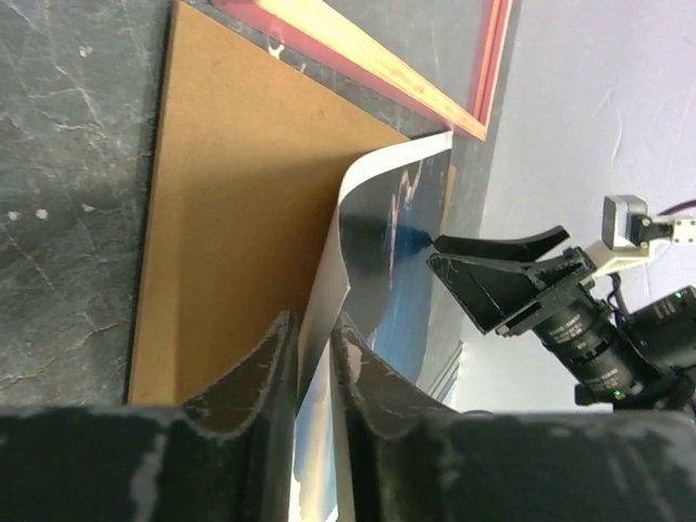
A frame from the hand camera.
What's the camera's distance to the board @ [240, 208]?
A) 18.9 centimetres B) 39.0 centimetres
A
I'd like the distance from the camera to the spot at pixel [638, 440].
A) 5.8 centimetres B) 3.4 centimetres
B
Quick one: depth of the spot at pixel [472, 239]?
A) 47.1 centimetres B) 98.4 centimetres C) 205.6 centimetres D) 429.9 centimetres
A
